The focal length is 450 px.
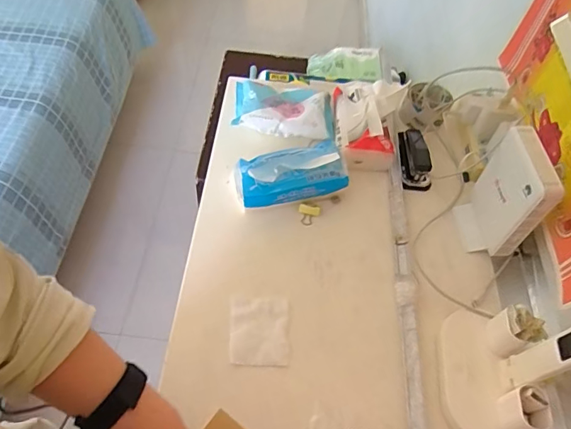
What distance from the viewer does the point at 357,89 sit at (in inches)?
31.72

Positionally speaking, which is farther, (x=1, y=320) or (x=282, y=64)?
(x=282, y=64)

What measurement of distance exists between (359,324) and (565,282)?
0.253 metres

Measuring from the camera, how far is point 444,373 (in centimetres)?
56.2

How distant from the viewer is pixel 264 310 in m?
0.601

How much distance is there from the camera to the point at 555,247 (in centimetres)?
60.1

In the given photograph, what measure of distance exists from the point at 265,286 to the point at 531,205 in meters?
0.354

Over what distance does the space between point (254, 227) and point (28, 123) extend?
2.693ft

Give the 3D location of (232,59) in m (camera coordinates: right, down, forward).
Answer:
(-0.160, -0.463, 1.353)

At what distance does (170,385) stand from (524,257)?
54.2cm

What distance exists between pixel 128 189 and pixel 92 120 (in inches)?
15.35

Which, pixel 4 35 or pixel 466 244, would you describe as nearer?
pixel 466 244

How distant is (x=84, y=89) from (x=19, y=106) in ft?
0.724

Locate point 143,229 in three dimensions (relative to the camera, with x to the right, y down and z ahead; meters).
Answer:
(-0.557, 0.059, 1.729)

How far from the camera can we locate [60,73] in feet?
4.137

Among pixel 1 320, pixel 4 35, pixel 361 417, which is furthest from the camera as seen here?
pixel 4 35

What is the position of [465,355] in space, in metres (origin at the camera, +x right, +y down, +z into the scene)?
(0.224, 0.177, 0.572)

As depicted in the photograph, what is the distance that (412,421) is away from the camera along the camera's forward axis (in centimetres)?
53.0

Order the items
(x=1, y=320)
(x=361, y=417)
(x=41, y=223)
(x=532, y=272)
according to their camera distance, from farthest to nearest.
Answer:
(x=41, y=223) > (x=532, y=272) > (x=361, y=417) > (x=1, y=320)

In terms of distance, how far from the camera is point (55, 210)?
1211 mm

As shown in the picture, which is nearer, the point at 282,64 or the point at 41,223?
the point at 41,223

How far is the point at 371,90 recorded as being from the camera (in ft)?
2.596

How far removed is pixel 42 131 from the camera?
3.820 ft
